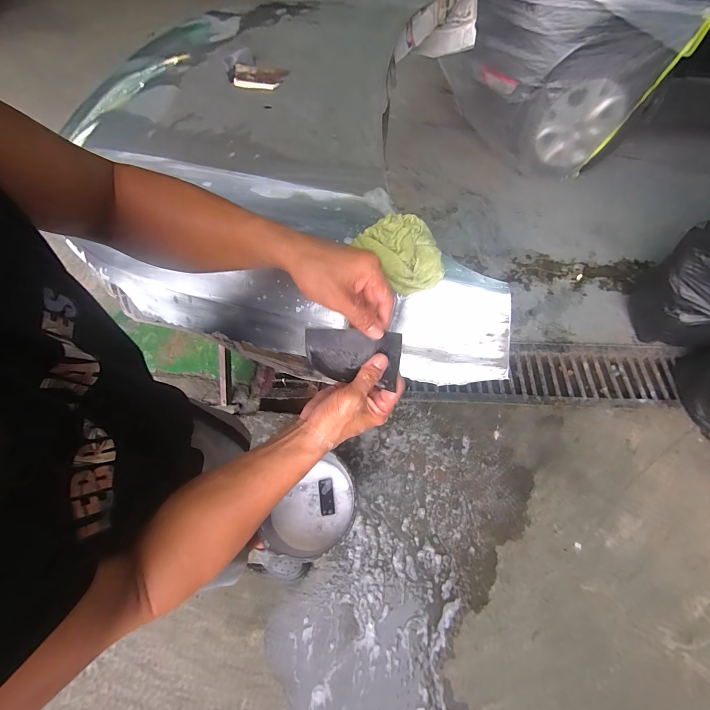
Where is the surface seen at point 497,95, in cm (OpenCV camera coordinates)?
(82.6, -150.5, 181.9)

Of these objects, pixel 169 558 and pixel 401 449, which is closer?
pixel 169 558

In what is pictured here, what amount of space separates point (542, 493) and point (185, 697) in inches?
53.62

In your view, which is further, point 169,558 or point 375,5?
point 375,5

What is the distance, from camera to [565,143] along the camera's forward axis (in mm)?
1894

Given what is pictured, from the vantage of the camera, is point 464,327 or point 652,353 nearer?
point 464,327

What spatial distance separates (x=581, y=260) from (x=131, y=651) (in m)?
2.570

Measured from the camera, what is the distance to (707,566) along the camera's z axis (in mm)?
1060

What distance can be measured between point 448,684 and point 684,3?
2.879 m

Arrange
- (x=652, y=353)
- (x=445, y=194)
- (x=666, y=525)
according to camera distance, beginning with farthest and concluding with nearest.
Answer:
(x=445, y=194) → (x=652, y=353) → (x=666, y=525)

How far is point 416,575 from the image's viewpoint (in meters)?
1.069

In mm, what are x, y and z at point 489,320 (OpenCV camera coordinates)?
(185, -48, 429)

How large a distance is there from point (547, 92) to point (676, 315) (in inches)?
52.48

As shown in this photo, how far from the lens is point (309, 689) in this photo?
95.3 cm

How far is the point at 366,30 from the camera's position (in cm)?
93.0

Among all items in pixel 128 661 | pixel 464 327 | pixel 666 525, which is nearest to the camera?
pixel 464 327

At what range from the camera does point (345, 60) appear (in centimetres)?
81.3

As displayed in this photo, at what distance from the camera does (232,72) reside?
0.741m

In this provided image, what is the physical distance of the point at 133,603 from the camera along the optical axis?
0.841 feet

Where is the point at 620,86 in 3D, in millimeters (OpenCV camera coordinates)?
(1396, -1411, 1638)

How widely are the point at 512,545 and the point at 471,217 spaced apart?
5.721 ft

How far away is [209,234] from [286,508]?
0.964 m

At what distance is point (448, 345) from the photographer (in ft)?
1.508
